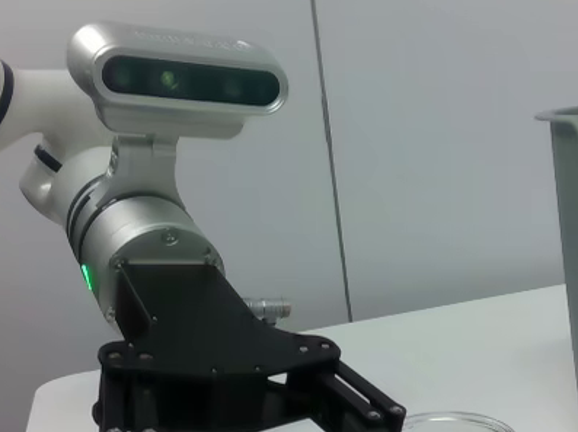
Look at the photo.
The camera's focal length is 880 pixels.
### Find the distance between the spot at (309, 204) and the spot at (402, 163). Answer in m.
0.104 metres

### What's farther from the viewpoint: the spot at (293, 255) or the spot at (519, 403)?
the spot at (293, 255)

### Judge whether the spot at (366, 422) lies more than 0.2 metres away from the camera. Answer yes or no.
yes

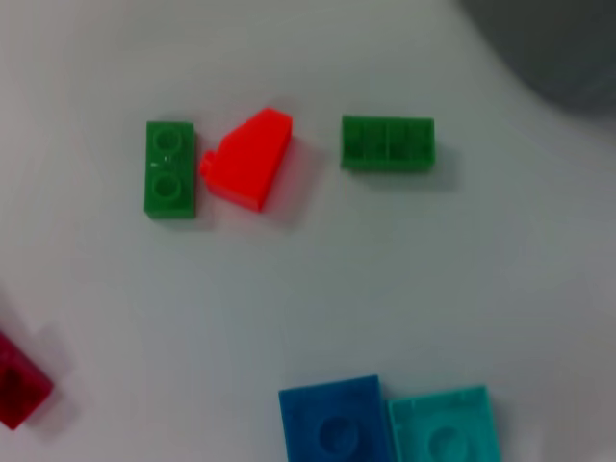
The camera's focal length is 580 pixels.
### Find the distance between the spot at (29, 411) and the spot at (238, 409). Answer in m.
0.064 metres

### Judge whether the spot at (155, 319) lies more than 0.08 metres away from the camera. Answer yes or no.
yes

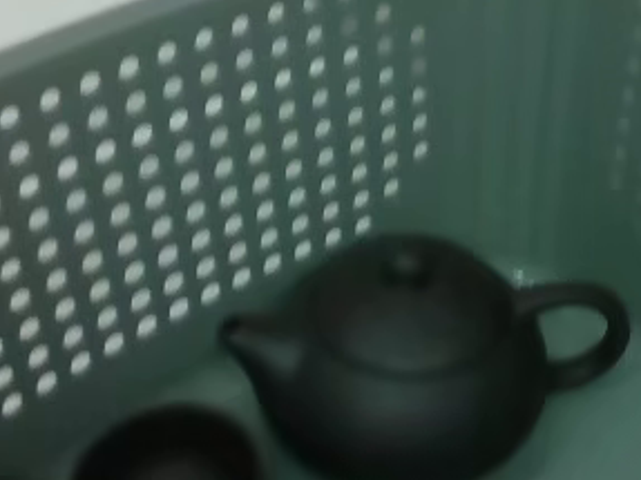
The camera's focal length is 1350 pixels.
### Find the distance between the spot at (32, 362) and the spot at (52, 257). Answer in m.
0.032 metres

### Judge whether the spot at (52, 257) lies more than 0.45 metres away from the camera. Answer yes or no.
no

